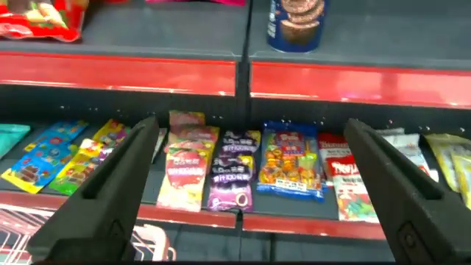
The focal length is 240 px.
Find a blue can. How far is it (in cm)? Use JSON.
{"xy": [296, 15], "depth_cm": 24.4}
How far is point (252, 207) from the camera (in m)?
0.578
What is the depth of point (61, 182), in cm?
64.6
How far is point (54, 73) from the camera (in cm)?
29.7
